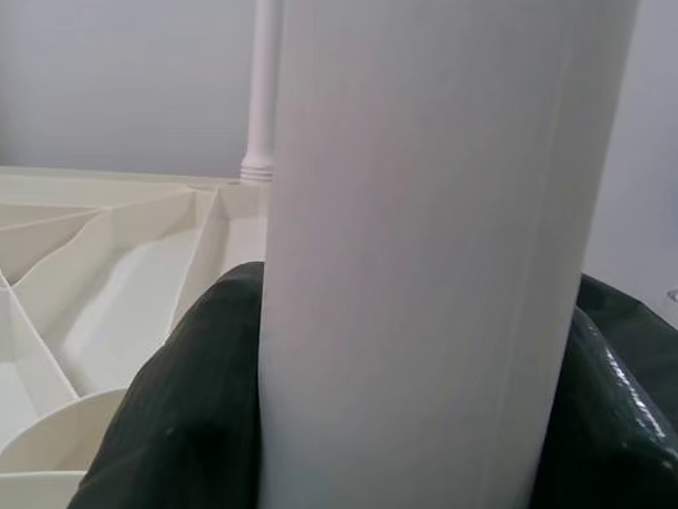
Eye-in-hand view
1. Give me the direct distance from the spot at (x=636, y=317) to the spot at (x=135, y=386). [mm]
The spot at (x=636, y=317) and the spot at (x=135, y=386) sit about 63 mm from each other.
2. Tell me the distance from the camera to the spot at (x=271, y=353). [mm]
Along the camera's viewing axis, the spot at (x=271, y=353) is 60 mm out.
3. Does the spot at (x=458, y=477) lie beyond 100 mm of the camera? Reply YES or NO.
NO
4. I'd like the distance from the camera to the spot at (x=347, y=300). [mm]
Judging by eye, the spot at (x=347, y=300) is 55 mm from the camera.
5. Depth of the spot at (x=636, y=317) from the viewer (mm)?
The spot at (x=636, y=317) is at a depth of 69 mm.
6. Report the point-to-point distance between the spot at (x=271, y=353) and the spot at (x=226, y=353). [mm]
The distance separating the spot at (x=271, y=353) and the spot at (x=226, y=353) is roughly 6 mm.
